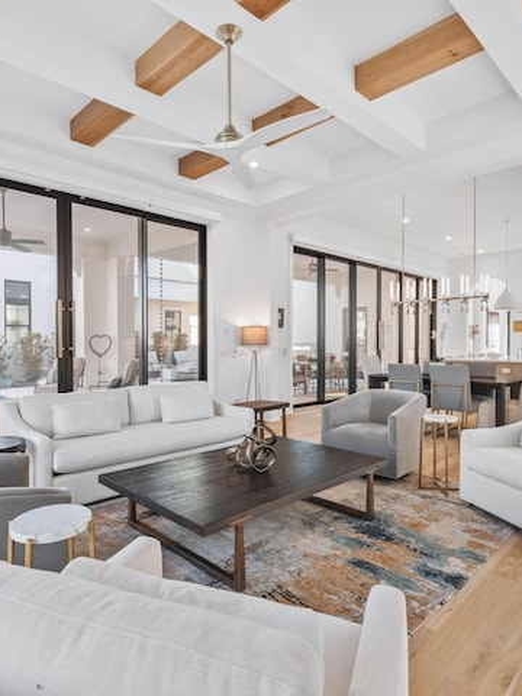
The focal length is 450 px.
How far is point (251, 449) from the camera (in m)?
2.81
